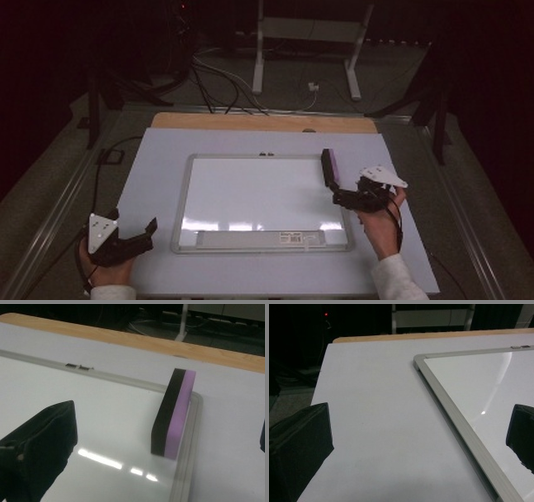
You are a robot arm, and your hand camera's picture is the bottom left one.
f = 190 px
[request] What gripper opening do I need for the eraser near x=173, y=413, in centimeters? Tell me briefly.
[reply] From the image, the width of the eraser near x=173, y=413 is estimated at 2.7 centimeters.
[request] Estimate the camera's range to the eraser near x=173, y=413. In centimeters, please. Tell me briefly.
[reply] The estimated depth of the eraser near x=173, y=413 from the camera is 19.2 centimeters.
